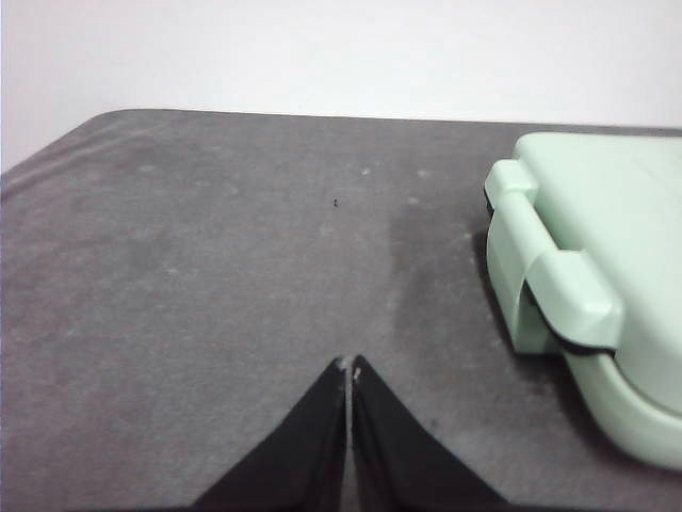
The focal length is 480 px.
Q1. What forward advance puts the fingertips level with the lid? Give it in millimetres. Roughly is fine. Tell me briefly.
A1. Roughly 142 millimetres.

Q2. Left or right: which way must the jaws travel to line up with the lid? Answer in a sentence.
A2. Pretty sure it's right.

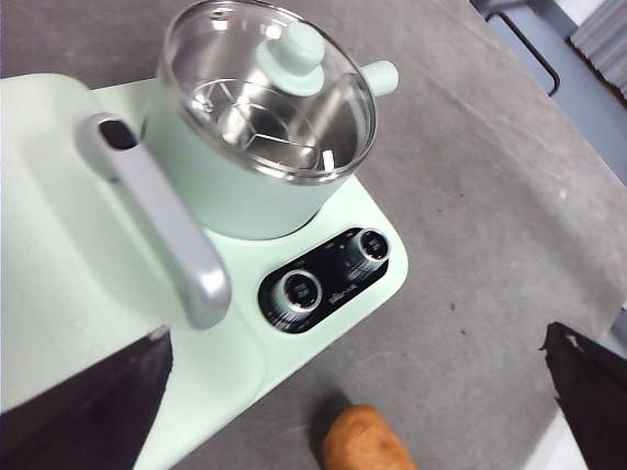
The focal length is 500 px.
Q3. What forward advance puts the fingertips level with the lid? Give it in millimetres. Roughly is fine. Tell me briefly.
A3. Roughly 259 millimetres.

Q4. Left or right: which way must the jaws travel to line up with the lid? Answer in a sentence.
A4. Pretty sure it's left.

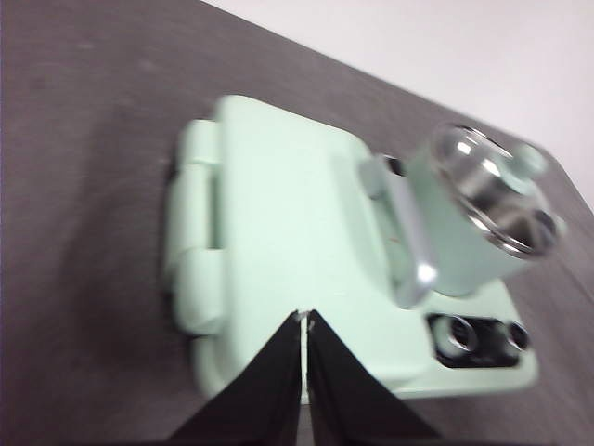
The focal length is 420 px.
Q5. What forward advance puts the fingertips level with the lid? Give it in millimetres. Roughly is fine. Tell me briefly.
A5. Roughly 284 millimetres.

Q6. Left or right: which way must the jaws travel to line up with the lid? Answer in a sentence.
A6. Pretty sure it's right.

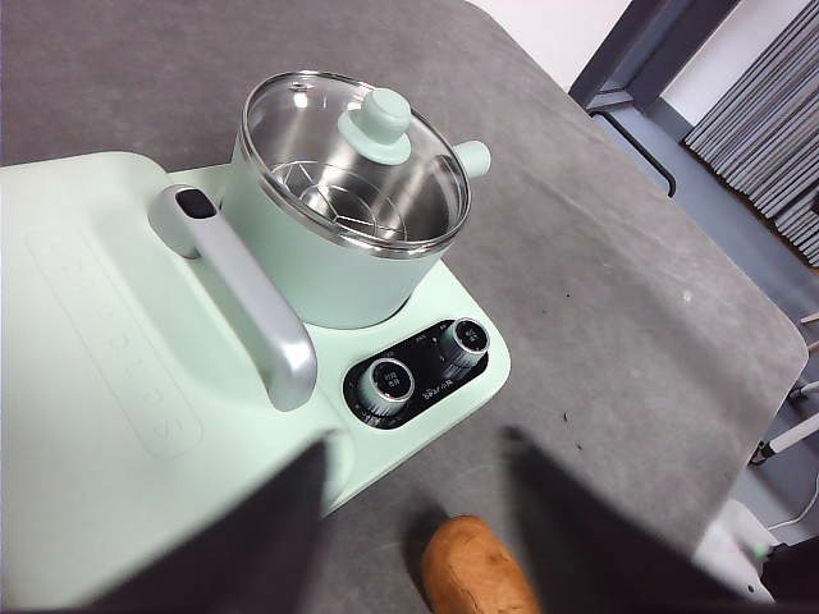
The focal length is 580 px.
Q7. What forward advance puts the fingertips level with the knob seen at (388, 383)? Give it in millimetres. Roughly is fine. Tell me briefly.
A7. Roughly 224 millimetres.

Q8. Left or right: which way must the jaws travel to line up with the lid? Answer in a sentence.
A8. Pretty sure it's left.

